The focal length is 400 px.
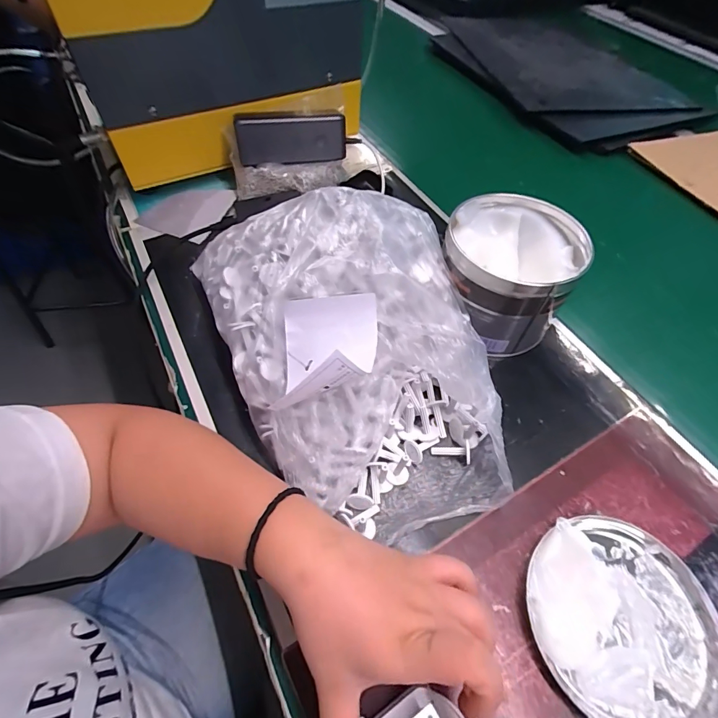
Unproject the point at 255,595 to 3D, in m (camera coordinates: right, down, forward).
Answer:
(-0.072, 0.165, 0.279)

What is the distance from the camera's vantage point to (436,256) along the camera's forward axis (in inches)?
14.37

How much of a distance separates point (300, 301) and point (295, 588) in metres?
0.195

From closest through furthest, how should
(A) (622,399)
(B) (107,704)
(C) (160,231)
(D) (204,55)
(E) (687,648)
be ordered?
(B) (107,704) → (E) (687,648) → (A) (622,399) → (C) (160,231) → (D) (204,55)

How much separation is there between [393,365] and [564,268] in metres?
0.191

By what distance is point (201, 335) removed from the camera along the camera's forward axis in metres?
0.409

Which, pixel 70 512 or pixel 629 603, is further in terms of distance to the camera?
pixel 629 603

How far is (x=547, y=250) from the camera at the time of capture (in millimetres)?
392

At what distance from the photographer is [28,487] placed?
0.231 m

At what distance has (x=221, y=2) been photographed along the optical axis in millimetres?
456

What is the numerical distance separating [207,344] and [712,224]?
70.2 cm

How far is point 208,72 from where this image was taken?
614 millimetres

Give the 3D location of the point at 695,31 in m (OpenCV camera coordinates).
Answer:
(0.977, -0.950, 1.159)

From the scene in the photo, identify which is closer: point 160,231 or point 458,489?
point 458,489

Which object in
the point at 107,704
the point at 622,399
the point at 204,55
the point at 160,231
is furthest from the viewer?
the point at 204,55

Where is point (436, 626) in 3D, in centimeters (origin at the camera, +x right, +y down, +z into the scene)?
(4.1, 14.1, 21.1)

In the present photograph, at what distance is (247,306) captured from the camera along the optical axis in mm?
327

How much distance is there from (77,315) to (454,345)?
1.326 meters

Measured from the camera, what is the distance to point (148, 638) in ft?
1.257

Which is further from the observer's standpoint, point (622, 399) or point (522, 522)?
point (622, 399)

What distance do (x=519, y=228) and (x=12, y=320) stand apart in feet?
4.814

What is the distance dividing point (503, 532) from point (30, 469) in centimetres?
32.0

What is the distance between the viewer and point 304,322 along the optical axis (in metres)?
0.318
